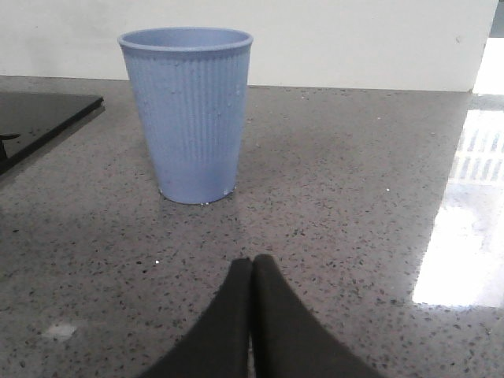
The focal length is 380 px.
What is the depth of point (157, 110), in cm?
23.2
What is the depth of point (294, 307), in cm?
8.4
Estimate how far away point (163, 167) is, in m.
0.259
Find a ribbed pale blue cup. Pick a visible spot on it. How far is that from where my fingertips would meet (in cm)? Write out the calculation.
Where the fingertips would meet: at (257, 285), depth ≈ 11.7 cm
Ribbed pale blue cup: at (189, 113), depth ≈ 23.0 cm
Forward = object depth − fingertip depth = 23.0 − 11.7 = 11.3 cm
Right of the fingertips ≈ -4.0 cm
Down from the fingertips ≈ -7.2 cm
Straight-line distance = √(forward² + right² + down²) = √(11.3² + (-4.0)² + (-7.2)²) = 14.0 cm
